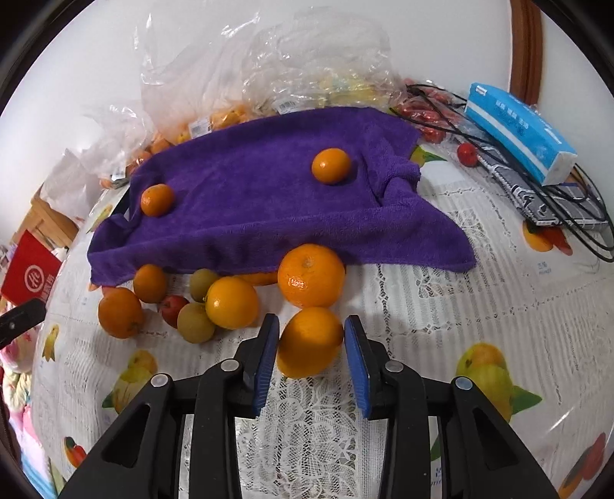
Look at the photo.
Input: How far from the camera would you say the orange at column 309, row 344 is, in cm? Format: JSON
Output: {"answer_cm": 11.1}
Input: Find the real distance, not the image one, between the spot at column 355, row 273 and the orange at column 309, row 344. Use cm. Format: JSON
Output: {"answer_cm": 6.5}
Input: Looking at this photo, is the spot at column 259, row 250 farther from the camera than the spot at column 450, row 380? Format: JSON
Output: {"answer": true}
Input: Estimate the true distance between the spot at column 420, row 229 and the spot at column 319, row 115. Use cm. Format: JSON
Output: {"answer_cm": 20.9}
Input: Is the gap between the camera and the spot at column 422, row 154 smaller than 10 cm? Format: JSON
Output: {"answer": false}
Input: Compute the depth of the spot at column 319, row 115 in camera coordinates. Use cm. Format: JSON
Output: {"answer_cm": 25.5}
